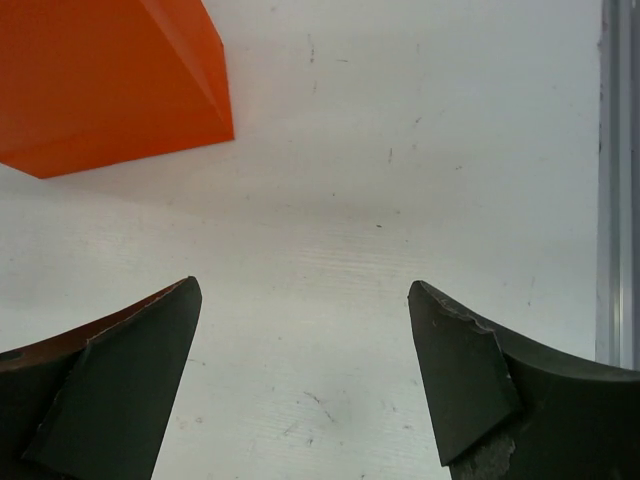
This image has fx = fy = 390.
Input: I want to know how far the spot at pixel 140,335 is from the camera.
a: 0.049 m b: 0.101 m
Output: b
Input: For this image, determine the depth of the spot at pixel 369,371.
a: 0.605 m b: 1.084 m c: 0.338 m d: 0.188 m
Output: c
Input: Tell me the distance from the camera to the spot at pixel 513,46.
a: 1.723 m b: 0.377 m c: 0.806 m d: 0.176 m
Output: b
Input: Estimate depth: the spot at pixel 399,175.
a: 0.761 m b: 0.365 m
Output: b
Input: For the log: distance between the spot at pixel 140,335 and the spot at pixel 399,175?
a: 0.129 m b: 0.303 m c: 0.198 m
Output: b
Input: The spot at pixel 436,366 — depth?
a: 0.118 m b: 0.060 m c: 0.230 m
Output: a
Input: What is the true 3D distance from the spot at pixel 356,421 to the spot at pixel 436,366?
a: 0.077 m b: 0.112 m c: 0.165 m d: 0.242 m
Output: d
